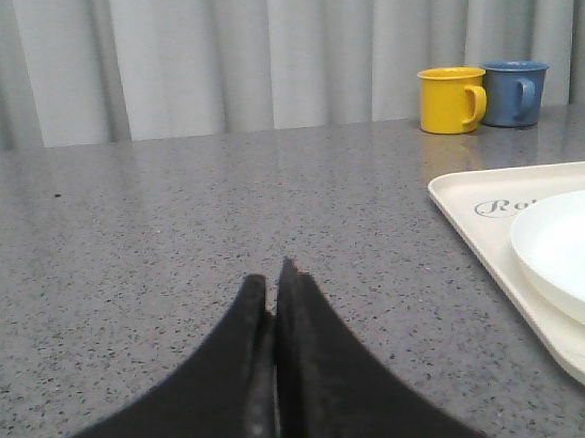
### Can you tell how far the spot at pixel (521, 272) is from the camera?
0.313 metres

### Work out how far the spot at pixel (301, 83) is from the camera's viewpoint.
0.693 metres

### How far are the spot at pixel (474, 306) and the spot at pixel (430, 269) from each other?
0.045 metres

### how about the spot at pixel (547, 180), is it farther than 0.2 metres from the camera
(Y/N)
Y

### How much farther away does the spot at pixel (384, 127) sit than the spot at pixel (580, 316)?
0.429 metres

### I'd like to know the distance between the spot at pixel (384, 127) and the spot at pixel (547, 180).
0.269 metres

